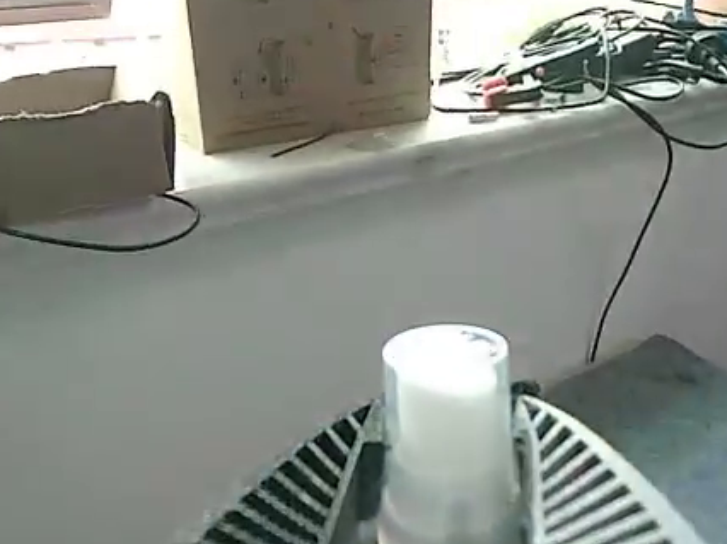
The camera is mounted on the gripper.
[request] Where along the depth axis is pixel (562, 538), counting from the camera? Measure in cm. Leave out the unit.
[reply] 9.6
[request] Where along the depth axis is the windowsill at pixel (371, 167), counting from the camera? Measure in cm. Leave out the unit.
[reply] 51.1
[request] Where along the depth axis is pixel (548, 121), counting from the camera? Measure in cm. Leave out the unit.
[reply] 58.4
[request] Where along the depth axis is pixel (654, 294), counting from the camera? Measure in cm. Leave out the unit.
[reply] 75.7
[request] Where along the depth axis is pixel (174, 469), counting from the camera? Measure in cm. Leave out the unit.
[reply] 52.3
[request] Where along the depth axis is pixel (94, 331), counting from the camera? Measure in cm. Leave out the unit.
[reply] 46.7
